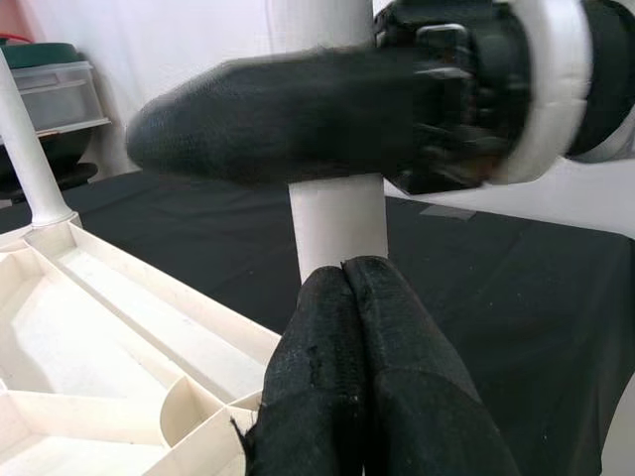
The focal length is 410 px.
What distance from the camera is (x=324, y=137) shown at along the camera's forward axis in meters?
0.092

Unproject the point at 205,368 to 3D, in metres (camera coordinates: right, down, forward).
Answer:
(-0.070, 0.072, 0.246)

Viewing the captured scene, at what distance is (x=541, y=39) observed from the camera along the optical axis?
0.095m

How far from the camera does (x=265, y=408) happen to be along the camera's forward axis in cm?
5.9

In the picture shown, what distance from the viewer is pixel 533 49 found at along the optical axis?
0.097m

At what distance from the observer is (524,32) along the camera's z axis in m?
0.097

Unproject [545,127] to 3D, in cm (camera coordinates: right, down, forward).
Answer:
(5.4, -3.0, 10.0)

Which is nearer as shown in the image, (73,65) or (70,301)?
(70,301)

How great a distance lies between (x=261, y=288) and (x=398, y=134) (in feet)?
0.919

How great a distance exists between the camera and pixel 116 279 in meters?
0.383

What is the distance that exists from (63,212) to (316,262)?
1.604 feet

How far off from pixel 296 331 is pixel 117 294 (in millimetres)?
330

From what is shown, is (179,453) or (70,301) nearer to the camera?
(179,453)

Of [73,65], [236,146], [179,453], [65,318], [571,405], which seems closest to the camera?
[236,146]

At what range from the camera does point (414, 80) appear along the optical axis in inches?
3.63

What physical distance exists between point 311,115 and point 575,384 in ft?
0.810

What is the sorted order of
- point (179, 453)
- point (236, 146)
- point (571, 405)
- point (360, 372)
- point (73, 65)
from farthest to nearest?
1. point (73, 65)
2. point (571, 405)
3. point (179, 453)
4. point (236, 146)
5. point (360, 372)

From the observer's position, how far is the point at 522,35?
97 millimetres

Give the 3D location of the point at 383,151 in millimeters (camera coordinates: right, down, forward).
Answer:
(14, -23, 97)

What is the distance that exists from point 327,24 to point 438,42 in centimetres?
2.7

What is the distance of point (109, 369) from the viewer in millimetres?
258

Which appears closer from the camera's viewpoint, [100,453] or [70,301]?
[100,453]

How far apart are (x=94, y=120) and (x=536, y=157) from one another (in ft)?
3.918
